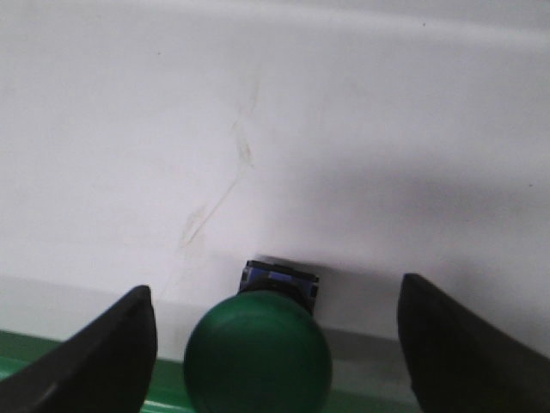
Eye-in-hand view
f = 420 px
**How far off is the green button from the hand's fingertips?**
2 cm

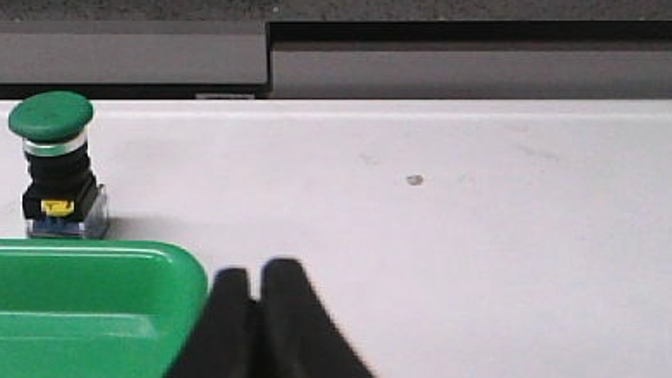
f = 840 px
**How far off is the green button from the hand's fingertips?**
28 cm

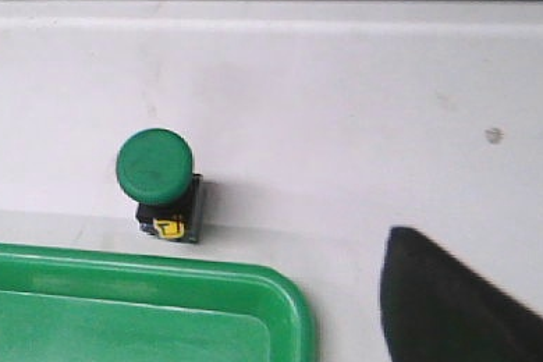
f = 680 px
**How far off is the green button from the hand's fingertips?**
20 cm

